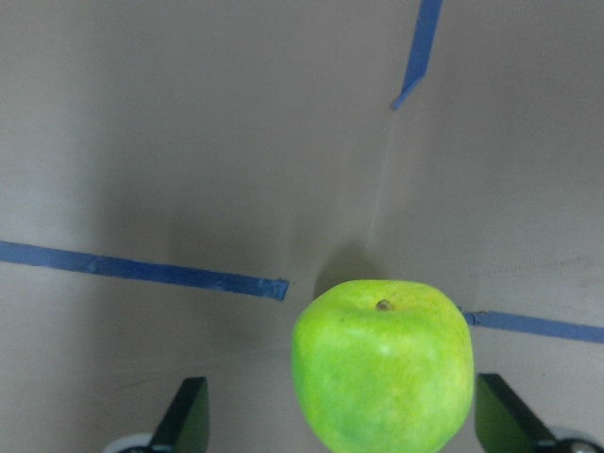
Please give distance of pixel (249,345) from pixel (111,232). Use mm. Roughly 89 mm
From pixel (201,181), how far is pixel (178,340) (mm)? Roughly 83 mm
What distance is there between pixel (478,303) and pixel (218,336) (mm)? Roughly 140 mm
